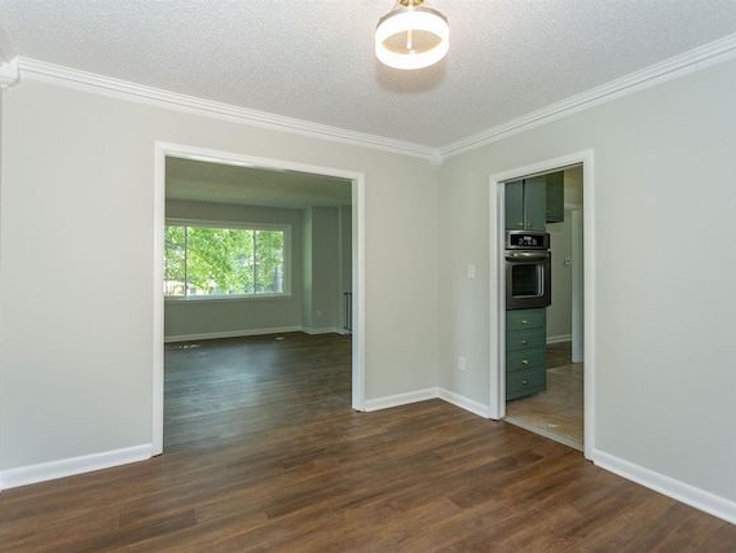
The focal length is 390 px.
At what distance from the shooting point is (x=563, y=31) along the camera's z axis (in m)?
1.98

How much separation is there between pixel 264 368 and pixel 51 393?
112 inches

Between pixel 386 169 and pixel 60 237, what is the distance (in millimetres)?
2587

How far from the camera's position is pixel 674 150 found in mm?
2288

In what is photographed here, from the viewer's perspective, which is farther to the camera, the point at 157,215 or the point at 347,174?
the point at 347,174

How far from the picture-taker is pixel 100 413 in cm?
255

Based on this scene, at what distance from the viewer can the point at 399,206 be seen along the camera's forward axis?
381cm

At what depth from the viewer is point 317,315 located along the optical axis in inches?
312

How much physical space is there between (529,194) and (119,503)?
3.98 meters

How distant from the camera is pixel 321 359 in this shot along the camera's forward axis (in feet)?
18.6

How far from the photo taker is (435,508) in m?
2.16

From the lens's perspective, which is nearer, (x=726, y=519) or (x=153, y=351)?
(x=726, y=519)

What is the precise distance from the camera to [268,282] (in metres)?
8.11

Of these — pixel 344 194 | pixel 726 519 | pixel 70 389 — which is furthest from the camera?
pixel 344 194

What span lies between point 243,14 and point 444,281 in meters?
2.83

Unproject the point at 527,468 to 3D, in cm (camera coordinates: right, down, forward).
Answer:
(105, 126, 258)

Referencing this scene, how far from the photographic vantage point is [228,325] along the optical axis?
751 centimetres

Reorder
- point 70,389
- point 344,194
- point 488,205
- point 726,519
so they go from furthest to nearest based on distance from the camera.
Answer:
point 344,194 → point 488,205 → point 70,389 → point 726,519

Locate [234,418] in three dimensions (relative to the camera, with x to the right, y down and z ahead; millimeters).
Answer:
(-1165, 1243, 3416)

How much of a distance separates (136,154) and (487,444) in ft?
10.7

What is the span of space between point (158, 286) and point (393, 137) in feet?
7.74

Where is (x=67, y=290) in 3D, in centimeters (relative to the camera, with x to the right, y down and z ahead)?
(-190, 9, 247)
